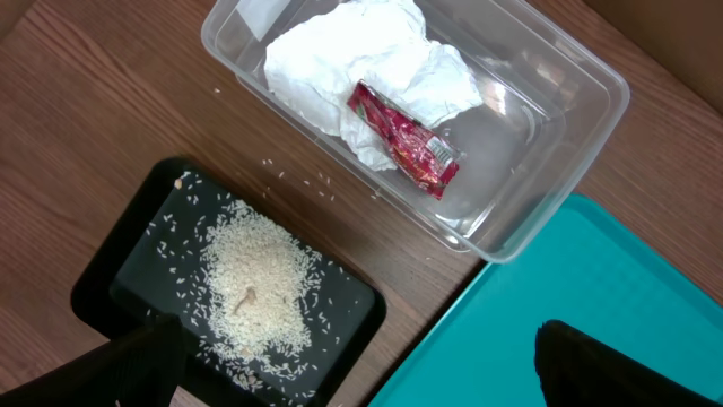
### Pixel (557, 361) nearer to the lens than pixel (514, 369)?
Yes

### Depth to pixel (456, 230), please.
40 cm

### Of pixel (600, 352) and pixel (26, 49), which lies nearer to the camera?
Pixel (600, 352)

### Quick one: depth of pixel (706, 245)?
40 cm

### Find the distance between pixel (273, 172) and the camera.
40 cm

